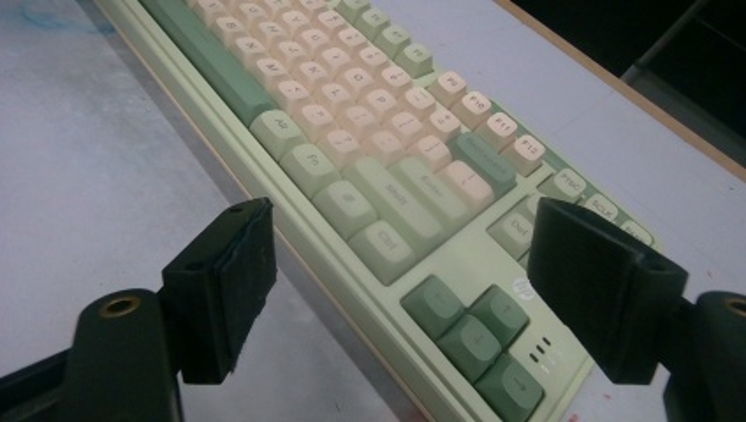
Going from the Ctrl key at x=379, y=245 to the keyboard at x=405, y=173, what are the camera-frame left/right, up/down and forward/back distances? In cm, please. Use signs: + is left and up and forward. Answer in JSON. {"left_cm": -1.2, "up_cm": 3.0, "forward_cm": 2.5}
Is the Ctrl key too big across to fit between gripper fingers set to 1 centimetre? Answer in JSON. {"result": true}
